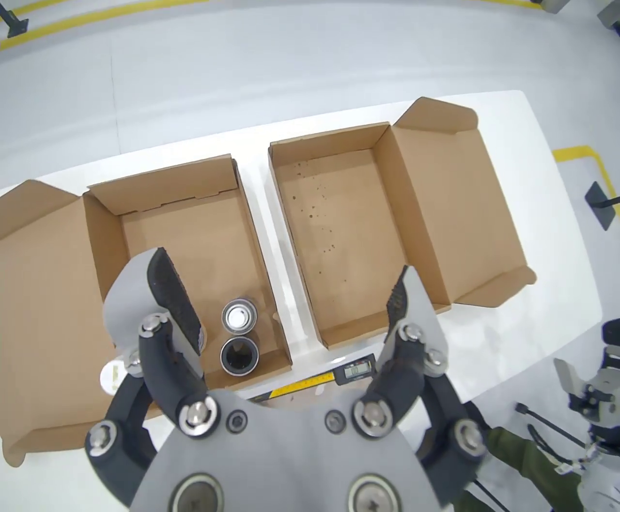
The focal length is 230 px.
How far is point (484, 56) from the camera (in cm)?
158.0
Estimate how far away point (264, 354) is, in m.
0.372
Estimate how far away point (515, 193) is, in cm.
48.1
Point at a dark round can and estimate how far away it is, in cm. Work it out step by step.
Pixel: (240, 352)
Opposite edges: (220, 356), (258, 356)
Apparent size = 258 - 220 = 38 px
Physical size ≈ 5.0 cm
Depth = focal length · physical size / apparent size = 230 · 5.0 / 38 = 30.3 cm
